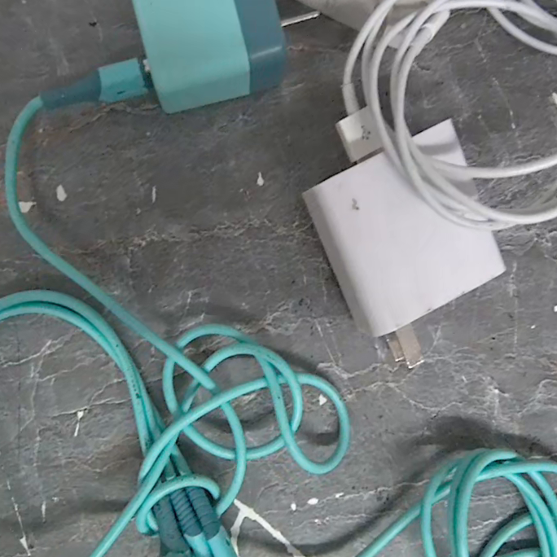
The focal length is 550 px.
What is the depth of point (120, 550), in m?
0.196
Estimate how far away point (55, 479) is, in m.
0.196
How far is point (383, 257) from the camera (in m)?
0.174
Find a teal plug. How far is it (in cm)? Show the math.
Pixel: (203, 32)
Endpoints: (143, 40), (276, 8)
Apparent size = sqrt((276 - 143)^2 + (40 - 8)^2) = 137 px
True size ≈ 4.5 cm
Distance from the camera = focal length * true size / apparent size = 550 * 4.5 / 137 = 18.1 cm
